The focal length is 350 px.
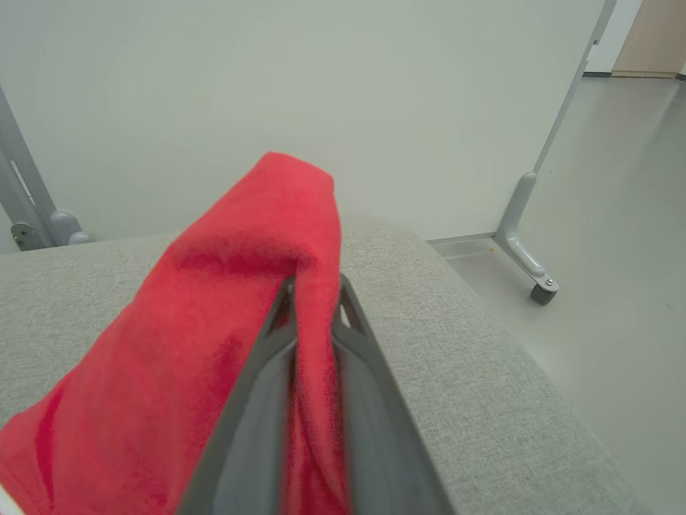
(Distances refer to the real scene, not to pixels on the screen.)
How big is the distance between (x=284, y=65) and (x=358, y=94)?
0.119 m

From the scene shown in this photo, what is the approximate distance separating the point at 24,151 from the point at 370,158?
1.675 ft

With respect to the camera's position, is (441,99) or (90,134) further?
(441,99)

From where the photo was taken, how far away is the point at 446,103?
591 millimetres

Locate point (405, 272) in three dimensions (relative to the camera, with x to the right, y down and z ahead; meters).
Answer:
(0.054, 0.013, 0.319)

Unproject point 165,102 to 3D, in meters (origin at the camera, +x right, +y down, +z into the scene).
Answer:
(-0.241, -0.211, 0.451)

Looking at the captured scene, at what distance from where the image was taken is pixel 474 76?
0.582 m

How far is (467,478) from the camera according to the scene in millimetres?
194

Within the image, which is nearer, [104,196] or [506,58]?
[104,196]

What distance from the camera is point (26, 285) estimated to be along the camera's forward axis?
239 millimetres

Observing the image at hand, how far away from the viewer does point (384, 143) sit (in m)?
0.598

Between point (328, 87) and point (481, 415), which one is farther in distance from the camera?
point (328, 87)

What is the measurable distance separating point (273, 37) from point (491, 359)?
1.486ft

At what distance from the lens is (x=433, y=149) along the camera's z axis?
645 millimetres

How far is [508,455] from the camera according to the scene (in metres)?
0.208

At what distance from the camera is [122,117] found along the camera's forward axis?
1.455 feet

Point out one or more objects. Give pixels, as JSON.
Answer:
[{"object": "wheeled frame leg", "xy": [522, 254]}]

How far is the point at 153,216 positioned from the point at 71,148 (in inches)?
5.74
